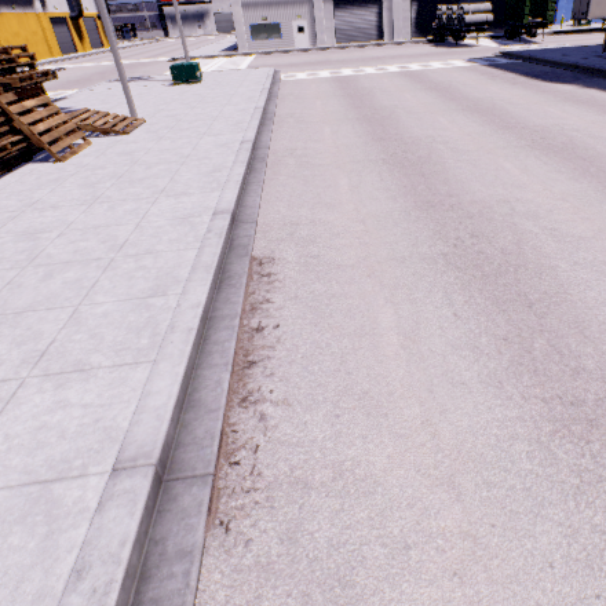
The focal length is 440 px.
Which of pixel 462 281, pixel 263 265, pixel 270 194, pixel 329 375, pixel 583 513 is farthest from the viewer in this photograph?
pixel 270 194

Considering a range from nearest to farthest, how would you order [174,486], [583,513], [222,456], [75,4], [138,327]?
[583,513] → [174,486] → [222,456] → [138,327] → [75,4]

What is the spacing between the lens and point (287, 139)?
1290cm

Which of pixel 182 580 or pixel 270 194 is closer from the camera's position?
pixel 182 580

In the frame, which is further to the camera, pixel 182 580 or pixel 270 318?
pixel 270 318

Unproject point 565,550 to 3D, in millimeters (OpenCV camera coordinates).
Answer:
(1790, 1661, 2988)

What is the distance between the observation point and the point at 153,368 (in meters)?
4.69

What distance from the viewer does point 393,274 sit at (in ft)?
19.9

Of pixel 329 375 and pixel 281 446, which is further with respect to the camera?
pixel 329 375

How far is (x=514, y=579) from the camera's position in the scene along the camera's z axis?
292 cm

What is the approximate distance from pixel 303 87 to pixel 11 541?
2203 cm

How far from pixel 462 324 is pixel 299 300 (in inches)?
81.9

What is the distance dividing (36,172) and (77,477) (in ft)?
32.7

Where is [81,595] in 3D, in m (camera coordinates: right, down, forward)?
(-1.29, 1.73, 3.06)

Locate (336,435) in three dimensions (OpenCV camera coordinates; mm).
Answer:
(327, 1150, 4044)

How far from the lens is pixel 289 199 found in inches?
349

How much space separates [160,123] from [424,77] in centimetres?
1369

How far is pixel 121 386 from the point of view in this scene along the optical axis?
4581mm

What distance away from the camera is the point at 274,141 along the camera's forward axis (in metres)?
12.9

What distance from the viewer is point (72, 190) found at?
32.4 feet

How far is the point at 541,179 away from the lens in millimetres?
8285

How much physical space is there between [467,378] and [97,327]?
4.16 m

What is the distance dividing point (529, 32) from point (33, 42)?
2176 inches
